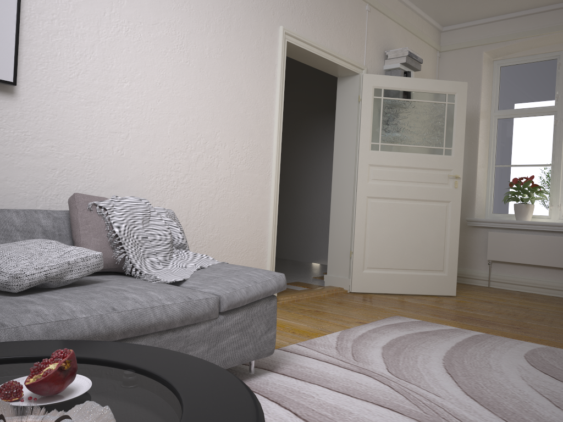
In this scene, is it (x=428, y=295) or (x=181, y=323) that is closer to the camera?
(x=181, y=323)

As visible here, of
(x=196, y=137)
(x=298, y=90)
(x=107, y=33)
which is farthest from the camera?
(x=298, y=90)

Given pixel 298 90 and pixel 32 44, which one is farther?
pixel 298 90

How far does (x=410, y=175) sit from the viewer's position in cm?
485

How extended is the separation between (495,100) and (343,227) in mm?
2849

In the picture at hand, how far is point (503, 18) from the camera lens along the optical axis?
225 inches

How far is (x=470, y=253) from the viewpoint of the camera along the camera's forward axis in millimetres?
5928

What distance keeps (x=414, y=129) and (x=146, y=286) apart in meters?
3.55

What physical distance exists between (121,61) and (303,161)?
4.88 metres

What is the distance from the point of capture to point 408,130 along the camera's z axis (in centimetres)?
485

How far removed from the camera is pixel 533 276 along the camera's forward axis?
5467 mm

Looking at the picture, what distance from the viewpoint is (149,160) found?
10.0 ft

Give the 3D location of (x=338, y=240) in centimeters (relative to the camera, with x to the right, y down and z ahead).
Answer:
(38, 30, 495)

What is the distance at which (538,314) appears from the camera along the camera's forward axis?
14.0 ft

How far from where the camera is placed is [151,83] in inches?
120

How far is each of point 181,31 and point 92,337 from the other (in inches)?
89.3

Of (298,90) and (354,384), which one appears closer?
(354,384)

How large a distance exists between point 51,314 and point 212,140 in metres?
2.07

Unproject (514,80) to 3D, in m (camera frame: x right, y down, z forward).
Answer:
(2.65, -1.63, 6.05)

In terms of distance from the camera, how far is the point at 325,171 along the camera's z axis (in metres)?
7.36

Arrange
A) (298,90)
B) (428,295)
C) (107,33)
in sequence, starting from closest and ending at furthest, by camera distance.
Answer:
(107,33) < (428,295) < (298,90)

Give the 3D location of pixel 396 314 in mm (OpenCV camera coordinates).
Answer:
(772, 831, 3925)

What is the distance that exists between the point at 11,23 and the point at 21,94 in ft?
1.10
